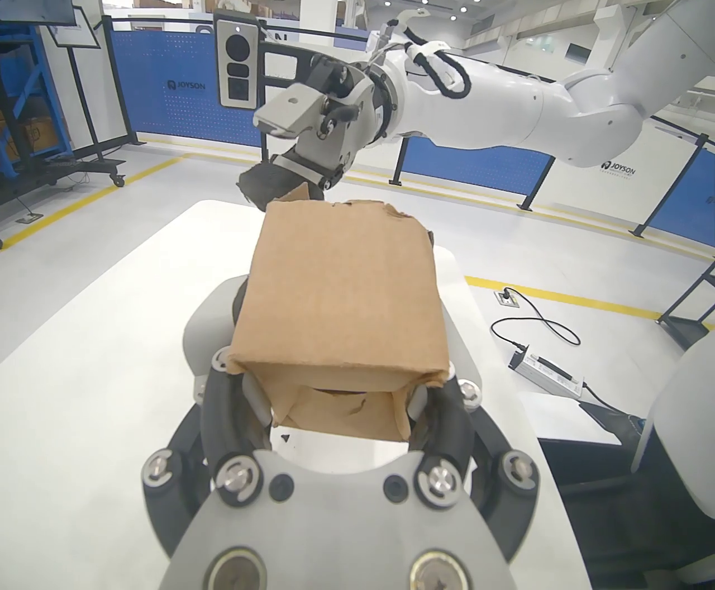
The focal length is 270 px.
Prompt: Looking at this photo, is point (x=535, y=286) farther from the camera than point (x=556, y=522)?
[a] Yes
[b] No
Response: [a]

Prompt: Looking at this photo, is point (x=544, y=184) farther from the camera than point (x=286, y=433)?
[a] No
[b] Yes
Response: [b]

Prompt: Looking at this photo, is point (x=194, y=103) farther from the camera than point (x=481, y=250)?
[a] No
[b] Yes
Response: [b]

Prompt: Depth estimate for point (x=612, y=267), please.
[a] 3.55 metres
[b] 2.05 metres
[c] 6.13 metres
Response: [b]

Prompt: Work out how far point (x=535, y=286) is from point (x=544, y=184).
[a] 1.98 metres
[b] 1.18 metres
Response: [a]

